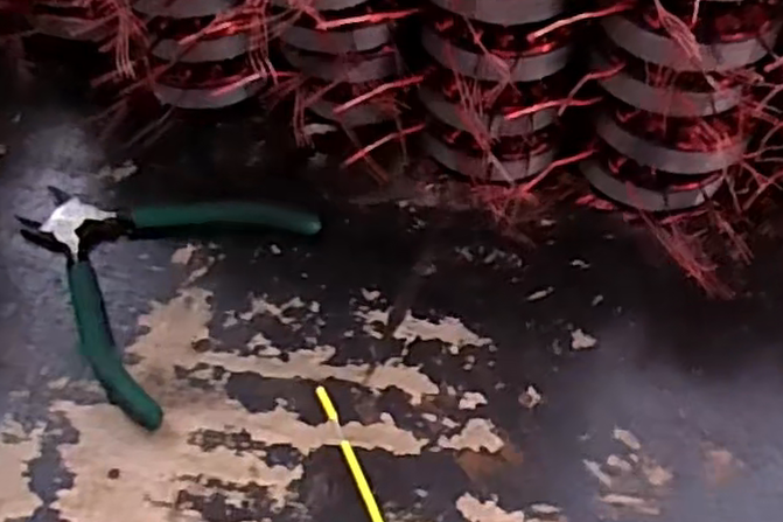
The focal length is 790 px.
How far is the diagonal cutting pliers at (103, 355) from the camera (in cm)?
40.8
